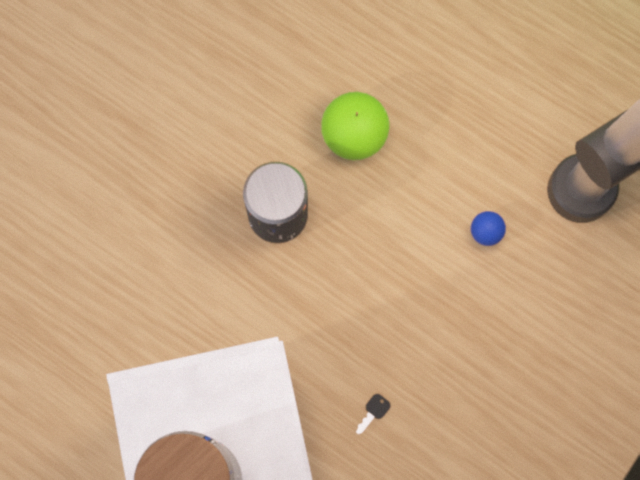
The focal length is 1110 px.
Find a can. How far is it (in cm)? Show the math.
Location: (276, 201)
Edges: (244, 202), (307, 202)
Size in pixels = 307 - 244 = 63 px
True size ≈ 7.1 cm
Distance = focal length * true size / size in pixels = 1110 * 7.1 / 63 = 125.1 cm
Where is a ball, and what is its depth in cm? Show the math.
Location: (488, 228)
Edges: (470, 228), (505, 228)
Size in pixels = 505 - 470 = 35 px
True size ≈ 4.1 cm
Distance = focal length * true size / size in pixels = 1110 * 4.1 / 35 = 130.0 cm
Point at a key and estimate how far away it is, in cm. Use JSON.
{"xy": [374, 410], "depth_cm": 130.9}
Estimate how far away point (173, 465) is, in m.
0.887
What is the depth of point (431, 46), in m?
1.413
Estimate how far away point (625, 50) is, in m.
1.414
